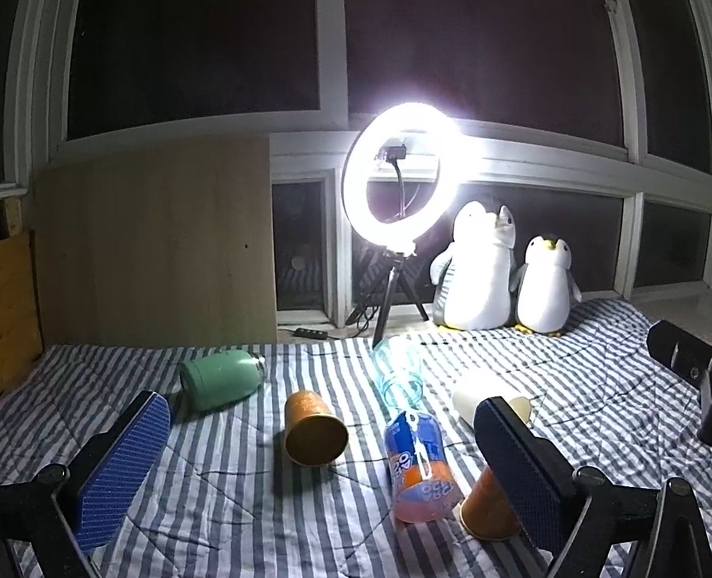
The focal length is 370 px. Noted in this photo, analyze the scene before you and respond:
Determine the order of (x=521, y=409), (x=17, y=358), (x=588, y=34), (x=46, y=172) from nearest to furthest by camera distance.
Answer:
(x=521, y=409), (x=17, y=358), (x=46, y=172), (x=588, y=34)

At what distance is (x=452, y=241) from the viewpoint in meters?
0.859

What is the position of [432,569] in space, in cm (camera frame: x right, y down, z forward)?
(7.7, 25.6, 26.5)

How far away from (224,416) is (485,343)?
1.654ft

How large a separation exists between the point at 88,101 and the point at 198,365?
677 millimetres

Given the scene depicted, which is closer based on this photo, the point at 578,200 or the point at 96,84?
the point at 96,84

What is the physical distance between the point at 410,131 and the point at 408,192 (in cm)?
13.7

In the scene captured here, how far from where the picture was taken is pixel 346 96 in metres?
0.693

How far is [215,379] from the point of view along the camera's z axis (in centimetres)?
49.0

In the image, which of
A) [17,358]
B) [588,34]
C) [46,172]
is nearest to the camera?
[17,358]

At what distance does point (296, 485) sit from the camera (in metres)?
0.372

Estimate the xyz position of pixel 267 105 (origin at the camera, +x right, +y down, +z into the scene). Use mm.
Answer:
(-176, -382, 689)

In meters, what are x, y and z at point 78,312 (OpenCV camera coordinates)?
(-0.593, 0.053, 0.637)

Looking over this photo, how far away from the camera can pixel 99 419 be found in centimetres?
43.1

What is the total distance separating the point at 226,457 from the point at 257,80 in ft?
2.294

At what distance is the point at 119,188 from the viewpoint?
2.060ft

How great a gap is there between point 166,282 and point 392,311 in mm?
511

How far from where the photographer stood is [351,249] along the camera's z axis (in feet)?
2.672

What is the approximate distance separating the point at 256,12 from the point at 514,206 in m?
0.762

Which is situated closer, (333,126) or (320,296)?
(333,126)

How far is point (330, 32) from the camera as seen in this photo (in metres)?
0.646

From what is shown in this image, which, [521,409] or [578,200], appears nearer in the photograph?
[521,409]

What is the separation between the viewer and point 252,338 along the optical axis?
701mm
